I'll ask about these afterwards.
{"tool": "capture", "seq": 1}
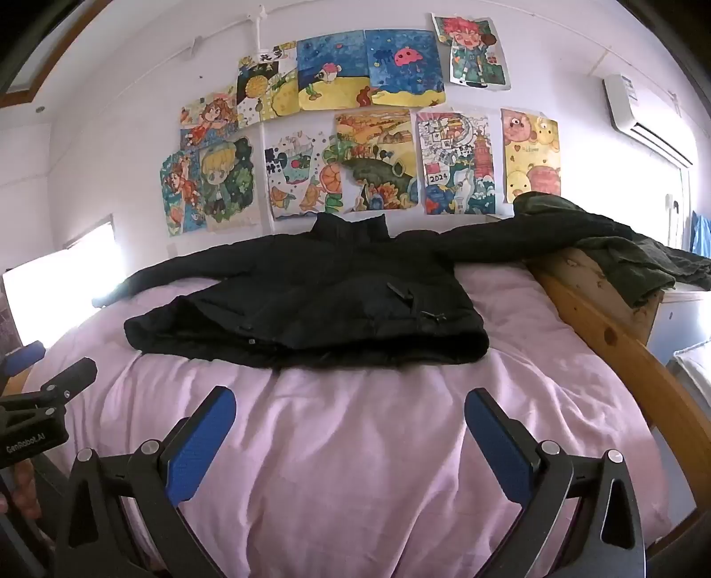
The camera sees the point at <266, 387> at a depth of 29.6 cm.
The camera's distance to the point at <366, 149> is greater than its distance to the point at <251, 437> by 60.7 cm.
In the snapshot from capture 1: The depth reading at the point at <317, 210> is 95.6 cm.
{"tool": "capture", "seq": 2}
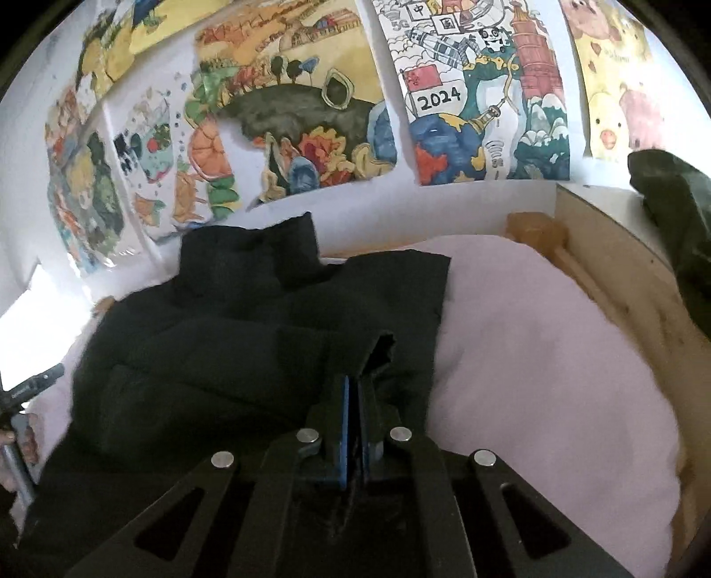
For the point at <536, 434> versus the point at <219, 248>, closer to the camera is the point at <536, 434>.
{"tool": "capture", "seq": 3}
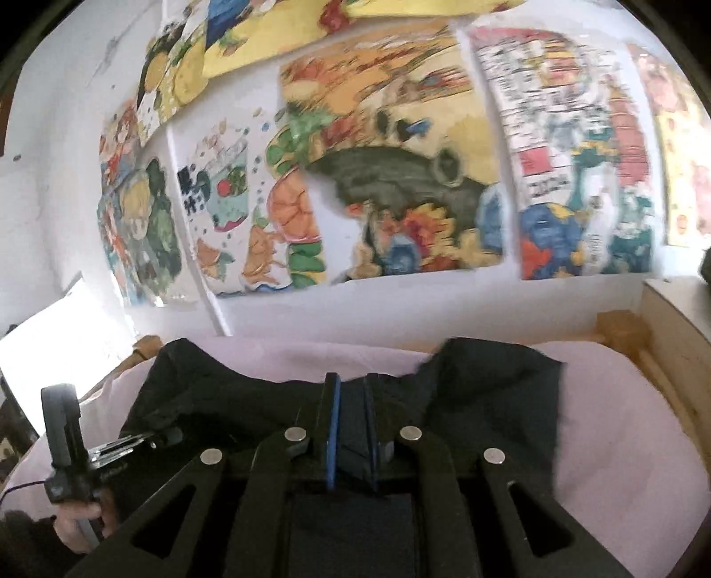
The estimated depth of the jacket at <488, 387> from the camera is 20.1 cm.
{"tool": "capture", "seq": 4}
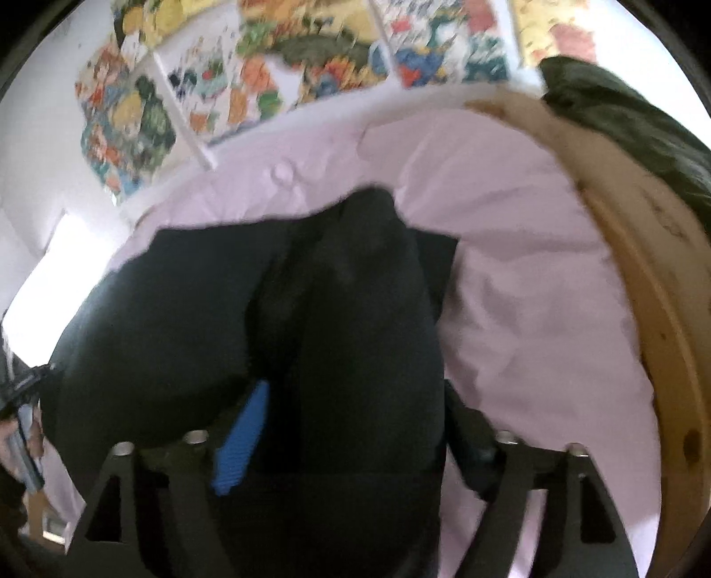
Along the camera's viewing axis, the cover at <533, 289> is 16.2 cm out.
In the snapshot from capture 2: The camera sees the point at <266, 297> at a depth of 32.2 cm.
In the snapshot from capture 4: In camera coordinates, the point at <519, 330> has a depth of 15.0 cm.
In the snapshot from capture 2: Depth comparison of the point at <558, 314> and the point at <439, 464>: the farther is the point at <558, 314>.
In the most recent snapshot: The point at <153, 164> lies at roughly 53.9 cm from the camera.
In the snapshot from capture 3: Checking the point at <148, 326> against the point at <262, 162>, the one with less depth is the point at <262, 162>.
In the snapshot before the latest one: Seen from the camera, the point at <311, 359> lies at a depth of 39.4 cm.
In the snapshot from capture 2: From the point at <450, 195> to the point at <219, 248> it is 36.3 cm.
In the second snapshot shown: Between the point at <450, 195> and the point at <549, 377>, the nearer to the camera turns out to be the point at <549, 377>.
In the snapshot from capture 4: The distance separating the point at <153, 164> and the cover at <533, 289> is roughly 88.4 cm.
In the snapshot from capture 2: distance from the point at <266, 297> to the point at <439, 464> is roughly 29.5 cm
